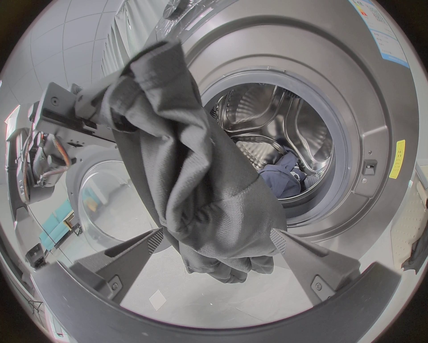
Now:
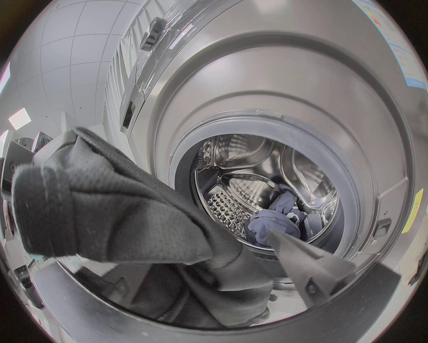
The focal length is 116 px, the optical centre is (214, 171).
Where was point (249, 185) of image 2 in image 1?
[253, 149]
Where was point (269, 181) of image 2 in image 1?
[273, 142]
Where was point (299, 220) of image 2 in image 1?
[300, 179]
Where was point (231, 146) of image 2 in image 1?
[237, 111]
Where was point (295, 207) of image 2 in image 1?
[297, 167]
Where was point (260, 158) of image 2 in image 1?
[265, 120]
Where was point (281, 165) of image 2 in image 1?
[285, 129]
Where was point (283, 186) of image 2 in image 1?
[287, 148]
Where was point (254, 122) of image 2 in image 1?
[264, 74]
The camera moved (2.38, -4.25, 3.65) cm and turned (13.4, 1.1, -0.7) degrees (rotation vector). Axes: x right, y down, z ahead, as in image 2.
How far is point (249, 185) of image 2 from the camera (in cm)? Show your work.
Same point in image 1: (253, 149)
Lens distortion: small
Without the rotation = (253, 149) rotated by (-13.4, -1.1, 0.7) degrees = (250, 177)
Shift in y = 177 - 185 = -8 px, too small to triangulate
Depth by eye ≈ 50.1 cm
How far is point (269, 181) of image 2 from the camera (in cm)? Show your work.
Same point in image 1: (273, 142)
Lens distortion: too large to triangulate
Depth by eye ≈ 39.2 cm
